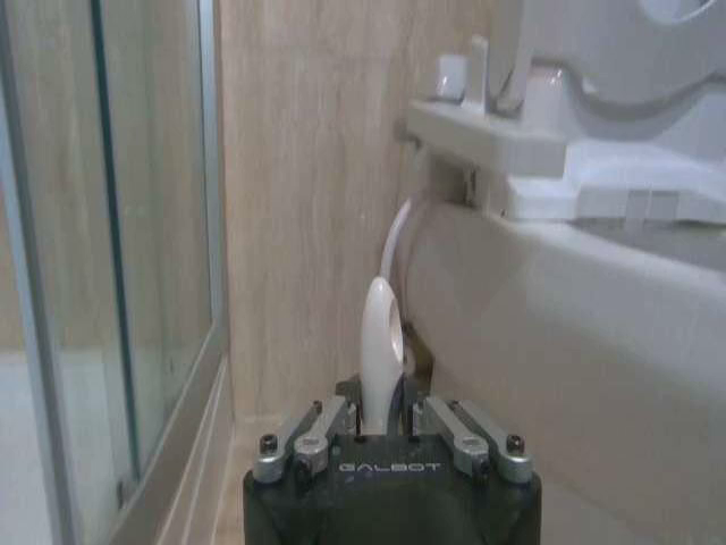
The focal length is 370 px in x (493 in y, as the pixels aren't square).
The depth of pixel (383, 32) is 75 centimeters.
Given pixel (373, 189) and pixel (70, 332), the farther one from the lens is pixel (373, 189).
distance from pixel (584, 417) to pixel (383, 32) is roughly 64 centimeters
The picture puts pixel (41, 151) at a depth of 30 centimeters.
